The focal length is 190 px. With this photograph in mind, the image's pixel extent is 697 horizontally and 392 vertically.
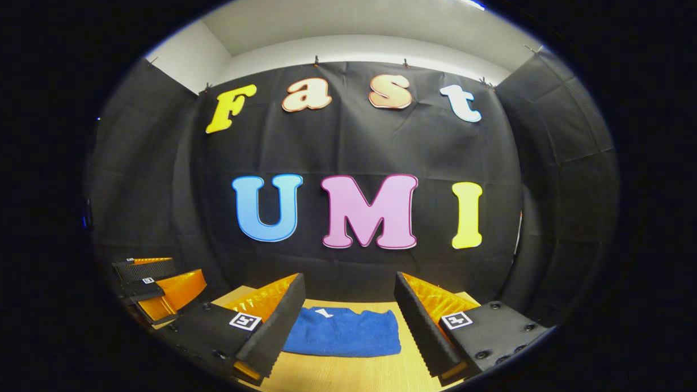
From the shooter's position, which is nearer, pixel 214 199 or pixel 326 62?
pixel 214 199

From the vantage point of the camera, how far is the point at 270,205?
692 millimetres

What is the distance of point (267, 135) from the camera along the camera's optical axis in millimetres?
713

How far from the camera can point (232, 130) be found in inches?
26.95

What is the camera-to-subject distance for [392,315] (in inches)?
21.65

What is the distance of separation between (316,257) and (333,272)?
0.102m

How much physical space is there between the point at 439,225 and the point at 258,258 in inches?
31.10

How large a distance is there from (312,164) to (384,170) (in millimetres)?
282

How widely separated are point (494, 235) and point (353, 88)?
1.051m

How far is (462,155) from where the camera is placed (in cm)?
67.6

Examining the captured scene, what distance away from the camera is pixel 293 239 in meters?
0.690

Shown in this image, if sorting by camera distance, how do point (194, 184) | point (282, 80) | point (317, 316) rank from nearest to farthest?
point (317, 316) < point (194, 184) < point (282, 80)

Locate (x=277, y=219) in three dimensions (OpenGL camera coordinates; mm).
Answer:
(-288, -106, -688)

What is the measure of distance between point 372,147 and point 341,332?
79.8 cm

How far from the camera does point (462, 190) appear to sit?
2.164 ft

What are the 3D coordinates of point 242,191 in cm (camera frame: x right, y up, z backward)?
(-45.2, 2.4, -67.6)

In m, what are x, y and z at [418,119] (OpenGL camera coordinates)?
(0.314, 0.390, -0.698)

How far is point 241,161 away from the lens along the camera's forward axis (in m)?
0.685

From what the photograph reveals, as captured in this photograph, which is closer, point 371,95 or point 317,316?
point 317,316

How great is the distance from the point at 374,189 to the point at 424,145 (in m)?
0.309

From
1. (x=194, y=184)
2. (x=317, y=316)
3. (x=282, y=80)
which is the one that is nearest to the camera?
(x=317, y=316)

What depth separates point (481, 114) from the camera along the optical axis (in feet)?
2.251

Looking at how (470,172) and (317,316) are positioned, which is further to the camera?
(470,172)
